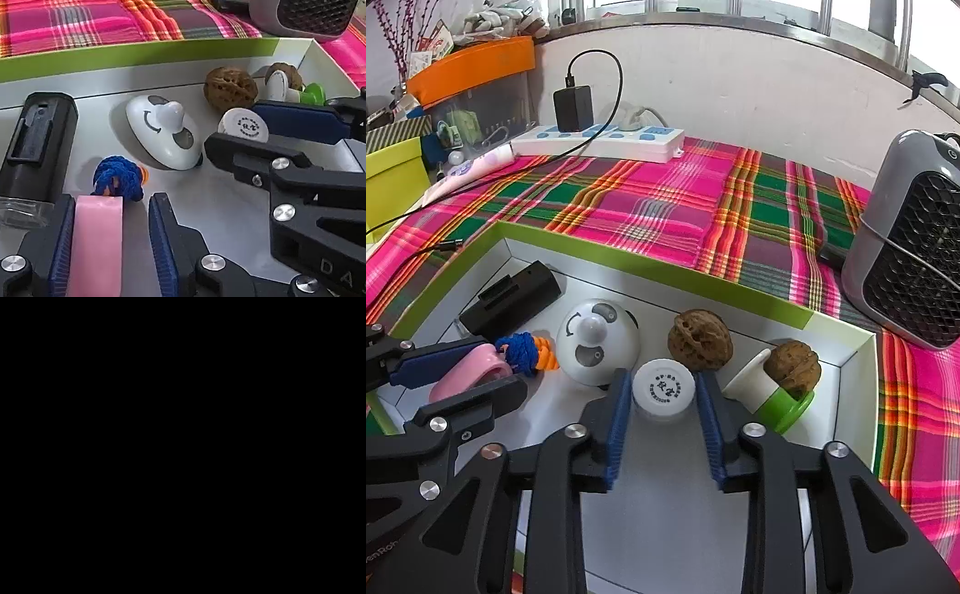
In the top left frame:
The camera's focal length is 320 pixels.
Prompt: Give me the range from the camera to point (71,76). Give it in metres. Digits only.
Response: 0.151

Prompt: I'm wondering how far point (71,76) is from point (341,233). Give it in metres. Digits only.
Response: 0.140

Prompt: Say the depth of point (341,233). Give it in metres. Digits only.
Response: 0.084

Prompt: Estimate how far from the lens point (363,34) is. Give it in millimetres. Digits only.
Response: 353

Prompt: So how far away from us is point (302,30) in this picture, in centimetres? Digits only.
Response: 25.5

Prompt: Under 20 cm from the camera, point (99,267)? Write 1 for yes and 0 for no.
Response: 1

